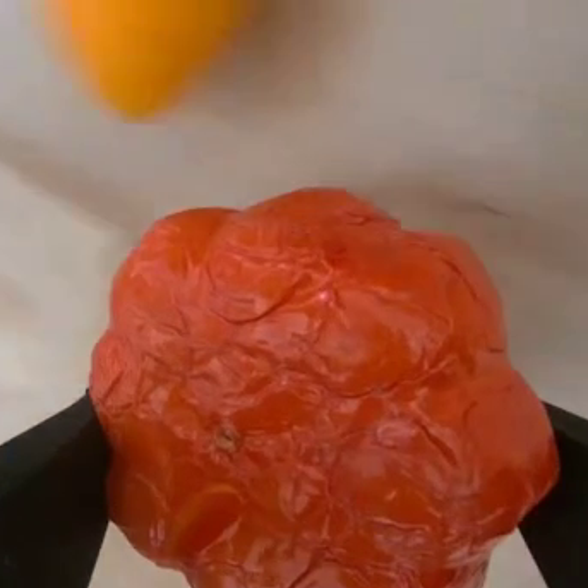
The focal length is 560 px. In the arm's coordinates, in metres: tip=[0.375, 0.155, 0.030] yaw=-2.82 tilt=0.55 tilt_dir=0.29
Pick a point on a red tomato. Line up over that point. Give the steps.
Red tomato: at (314, 403)
Going straight down, the gripper lands at: (311, 408)
Error right in the picture ≈ 0.012 m
Error up in the picture ≈ 0.016 m
Picture right, in the arm's axes = (cos(yaw), sin(yaw)) = (cos(-2.82), sin(-2.82)) = (-0.949, -0.316)
Picture up, in the arm's axes = (-sin(yaw), cos(yaw)) = (0.316, -0.949)
Move = error right × picture right + error up × picture up = 0.012 × (-0.949, -0.316) + 0.016 × (0.316, -0.949) = (-0.006, -0.019) m
New position = tip + move = (0.375, 0.155) + (-0.006, -0.019) = (0.369, 0.136) m
Length of the move = √((-0.006)² + (-0.019)²) = 0.01992 m
Already lined up (within 0.02 m)? 0.01992 < 0.02, so yes
